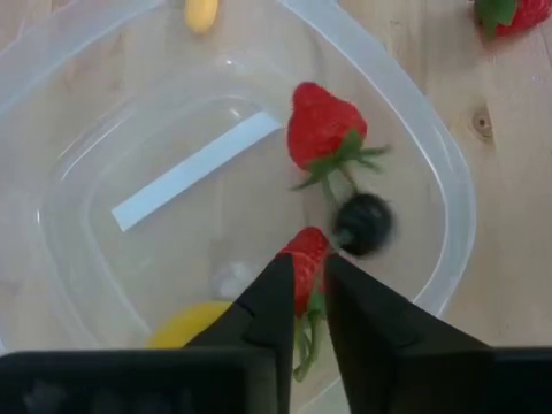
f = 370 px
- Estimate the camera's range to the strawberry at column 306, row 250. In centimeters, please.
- Roughly 12.4 cm.
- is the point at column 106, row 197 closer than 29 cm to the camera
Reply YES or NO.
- YES
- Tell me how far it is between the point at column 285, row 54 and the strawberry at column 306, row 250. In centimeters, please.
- roughly 10.7 cm
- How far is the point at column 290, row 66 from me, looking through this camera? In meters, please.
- I'd say 0.182 m.
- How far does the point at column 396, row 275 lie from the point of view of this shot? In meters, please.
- I'd say 0.157 m.
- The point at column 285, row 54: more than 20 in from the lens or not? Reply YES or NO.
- NO
